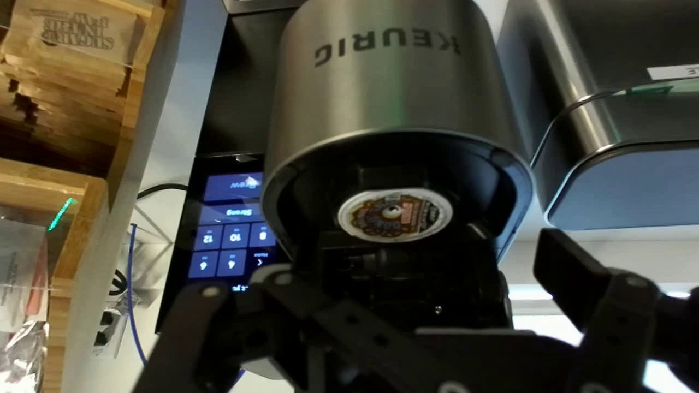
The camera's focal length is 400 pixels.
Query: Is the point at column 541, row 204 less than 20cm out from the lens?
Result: No.
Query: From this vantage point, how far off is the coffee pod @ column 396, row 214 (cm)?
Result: 18.5cm.
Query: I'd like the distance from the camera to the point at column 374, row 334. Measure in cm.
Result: 8.6cm.
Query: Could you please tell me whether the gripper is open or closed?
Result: The gripper appears to be open, with its two black jaws apart.
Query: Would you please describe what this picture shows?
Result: The picture shows an upside-down-looking view of a silver and black Keurig coffee machine with a pod in its holder and a lit touchscreen beside it, with black gripper parts in the foreground and wooden compartments holding packets on the left.
